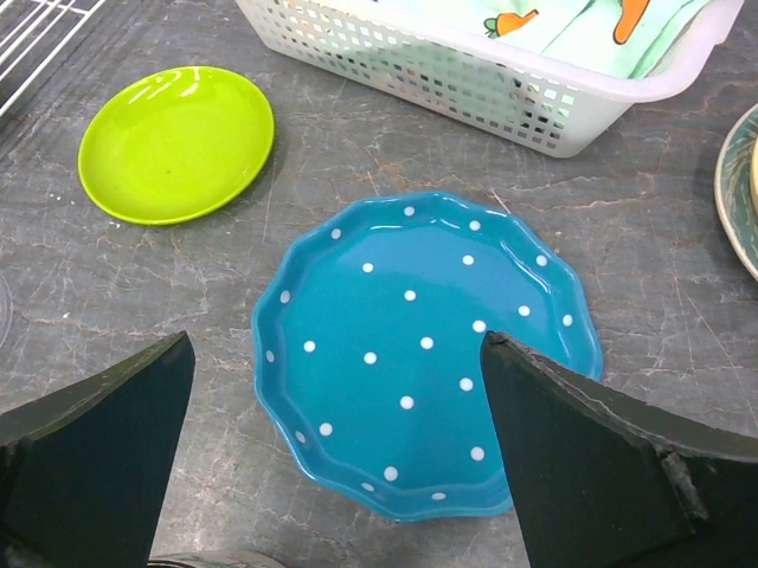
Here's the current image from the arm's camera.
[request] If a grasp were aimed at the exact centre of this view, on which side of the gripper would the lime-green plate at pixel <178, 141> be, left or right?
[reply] left
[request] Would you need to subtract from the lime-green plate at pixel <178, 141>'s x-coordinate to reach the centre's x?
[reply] no
